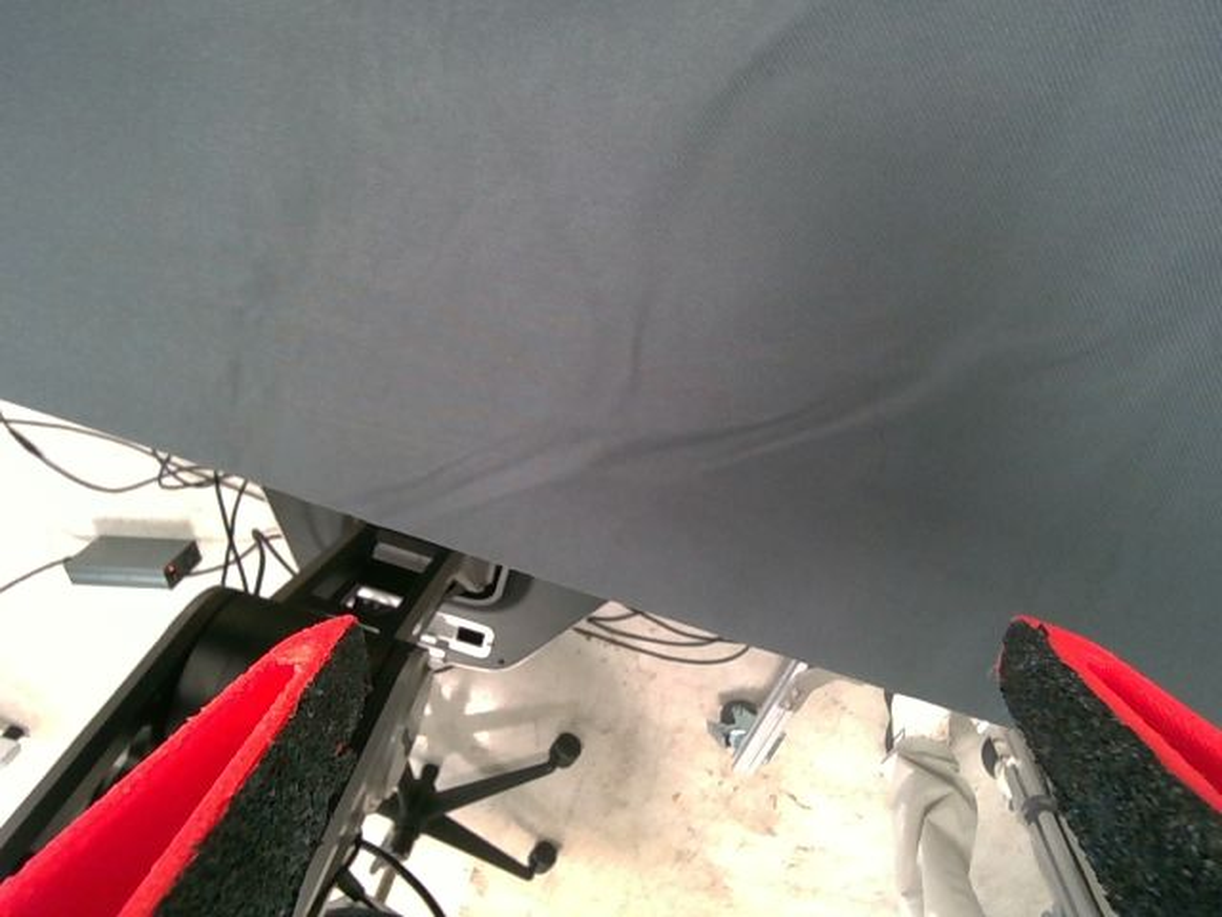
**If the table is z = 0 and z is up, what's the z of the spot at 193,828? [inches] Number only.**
6.5

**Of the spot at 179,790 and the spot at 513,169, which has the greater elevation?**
spot at 179,790

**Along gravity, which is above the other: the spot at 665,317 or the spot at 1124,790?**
spot at 1124,790

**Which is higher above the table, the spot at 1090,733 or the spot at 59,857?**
spot at 59,857

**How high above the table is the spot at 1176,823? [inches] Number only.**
6.0

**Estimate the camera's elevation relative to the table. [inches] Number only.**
7.9

